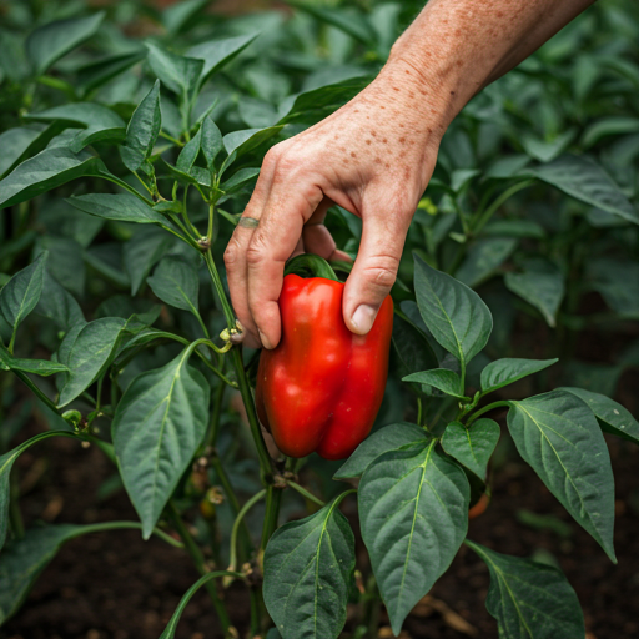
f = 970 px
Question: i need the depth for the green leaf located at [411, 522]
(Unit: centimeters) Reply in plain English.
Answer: The green leaf located at [411, 522] is at a depth of 47.8 cm.

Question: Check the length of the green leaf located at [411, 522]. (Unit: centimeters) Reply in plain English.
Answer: End to end, the green leaf located at [411, 522] spans about 9.4 cm.

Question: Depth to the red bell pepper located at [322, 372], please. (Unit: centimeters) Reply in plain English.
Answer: The red bell pepper located at [322, 372] has a depth from the camera of 54.7 cm.

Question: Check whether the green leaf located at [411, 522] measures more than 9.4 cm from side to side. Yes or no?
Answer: No.

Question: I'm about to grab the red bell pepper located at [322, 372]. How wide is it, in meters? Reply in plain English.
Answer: To grasp the red bell pepper located at [322, 372], the gripper must open about 0.073 m.

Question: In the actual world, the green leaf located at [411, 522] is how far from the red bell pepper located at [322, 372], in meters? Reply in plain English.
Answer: The distance from the green leaf located at [411, 522] to the red bell pepper located at [322, 372] is 0.108 m.

